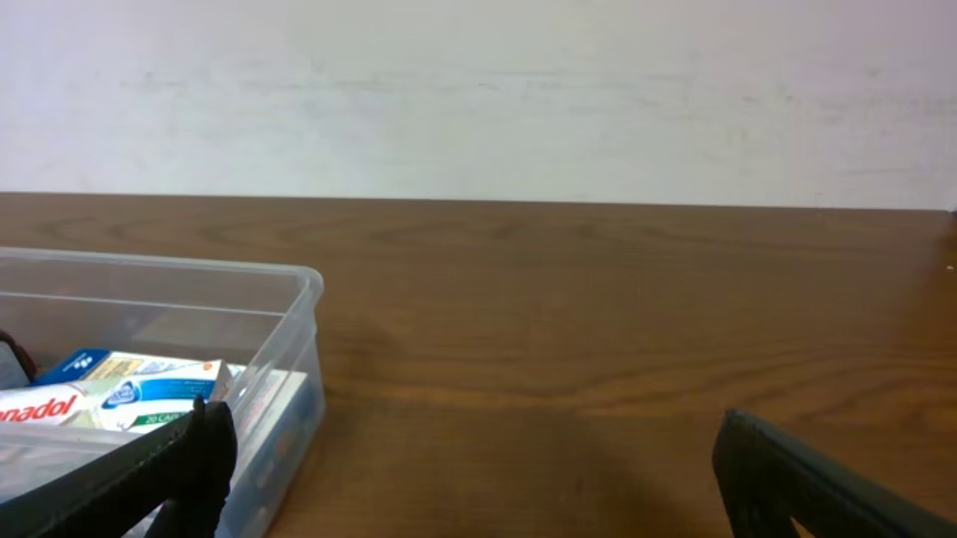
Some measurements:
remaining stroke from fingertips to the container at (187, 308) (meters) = 0.20
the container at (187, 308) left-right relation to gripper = left
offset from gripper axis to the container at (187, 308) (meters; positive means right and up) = [-0.19, -0.08]
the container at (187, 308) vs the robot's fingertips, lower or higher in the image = higher
